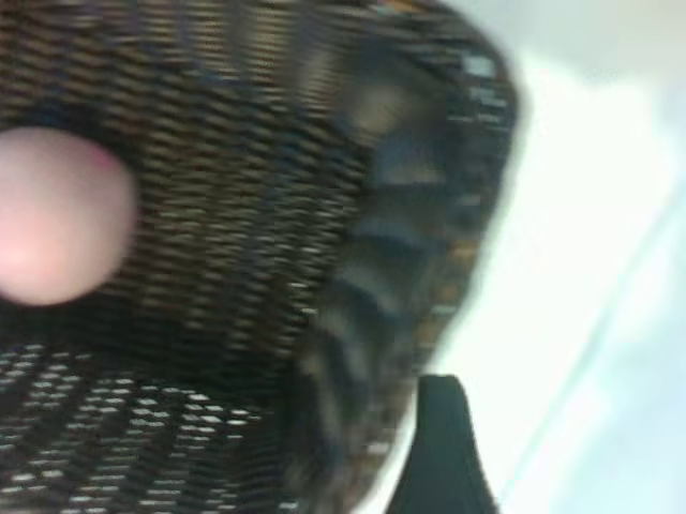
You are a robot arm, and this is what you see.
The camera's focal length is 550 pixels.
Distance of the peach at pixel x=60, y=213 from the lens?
roughly 21.1 cm
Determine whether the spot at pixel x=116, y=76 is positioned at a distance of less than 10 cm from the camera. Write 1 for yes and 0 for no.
0
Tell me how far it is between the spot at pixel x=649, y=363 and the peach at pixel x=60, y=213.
roughly 27.3 cm
